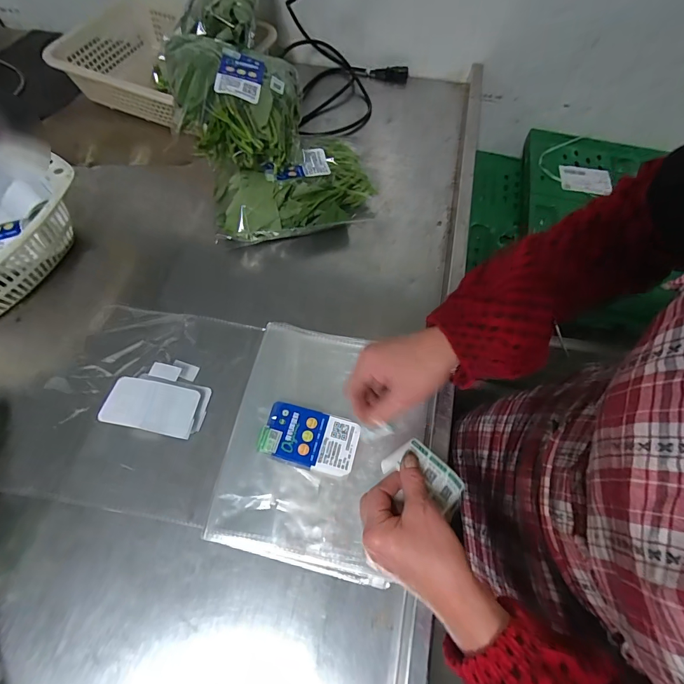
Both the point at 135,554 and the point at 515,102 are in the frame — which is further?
the point at 515,102

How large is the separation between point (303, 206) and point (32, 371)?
0.49 meters

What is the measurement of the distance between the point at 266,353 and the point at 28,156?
0.46 metres

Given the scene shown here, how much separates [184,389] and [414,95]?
0.69 metres

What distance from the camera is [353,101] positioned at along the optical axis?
2.349 feet

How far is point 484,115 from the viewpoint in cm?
79.6

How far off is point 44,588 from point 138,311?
325 millimetres

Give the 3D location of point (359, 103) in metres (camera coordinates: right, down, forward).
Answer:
(0.033, -0.455, 0.710)

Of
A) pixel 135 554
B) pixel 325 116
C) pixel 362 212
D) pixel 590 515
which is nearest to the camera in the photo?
pixel 590 515

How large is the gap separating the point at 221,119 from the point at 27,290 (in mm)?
362

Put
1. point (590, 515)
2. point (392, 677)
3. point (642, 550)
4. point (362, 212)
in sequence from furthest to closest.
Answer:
point (362, 212) > point (392, 677) > point (590, 515) > point (642, 550)

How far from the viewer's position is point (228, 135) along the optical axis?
520 mm

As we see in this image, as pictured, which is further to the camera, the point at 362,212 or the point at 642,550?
the point at 362,212

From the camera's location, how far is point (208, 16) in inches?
22.05

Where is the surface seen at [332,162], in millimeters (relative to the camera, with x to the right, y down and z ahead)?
(-14, -277, 573)

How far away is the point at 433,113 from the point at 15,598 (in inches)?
35.83

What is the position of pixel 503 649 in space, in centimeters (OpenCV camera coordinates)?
(10.7, 20.2, 24.5)

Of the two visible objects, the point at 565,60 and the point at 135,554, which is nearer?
the point at 135,554

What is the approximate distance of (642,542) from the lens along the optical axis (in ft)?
0.64

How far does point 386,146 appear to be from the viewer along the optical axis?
65.6 centimetres

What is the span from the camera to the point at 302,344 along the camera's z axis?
485 millimetres

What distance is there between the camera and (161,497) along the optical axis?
0.41 meters

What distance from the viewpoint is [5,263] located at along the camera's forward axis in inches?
18.73
